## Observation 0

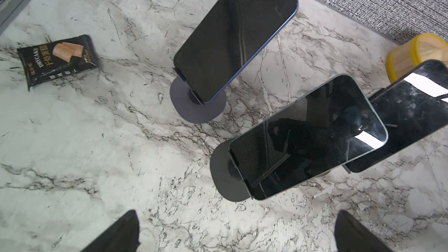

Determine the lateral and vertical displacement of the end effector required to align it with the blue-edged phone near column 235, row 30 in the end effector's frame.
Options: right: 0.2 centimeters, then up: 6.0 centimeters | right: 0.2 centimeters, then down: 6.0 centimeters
right: 0.2 centimeters, then up: 6.0 centimeters
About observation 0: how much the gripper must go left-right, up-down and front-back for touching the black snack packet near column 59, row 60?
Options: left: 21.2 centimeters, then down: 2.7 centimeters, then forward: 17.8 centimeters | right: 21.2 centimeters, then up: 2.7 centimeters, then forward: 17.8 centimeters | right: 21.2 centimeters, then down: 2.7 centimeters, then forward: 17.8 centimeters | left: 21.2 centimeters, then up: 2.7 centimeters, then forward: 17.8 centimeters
left: 21.2 centimeters, then up: 2.7 centimeters, then forward: 17.8 centimeters
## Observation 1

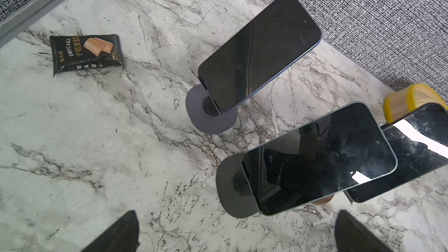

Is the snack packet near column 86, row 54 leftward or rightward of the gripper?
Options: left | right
left
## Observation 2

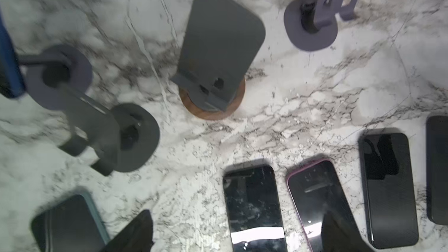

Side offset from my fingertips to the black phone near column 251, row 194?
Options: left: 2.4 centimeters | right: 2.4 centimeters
right: 2.4 centimeters
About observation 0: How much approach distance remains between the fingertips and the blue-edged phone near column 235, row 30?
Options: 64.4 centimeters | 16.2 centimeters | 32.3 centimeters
16.2 centimeters
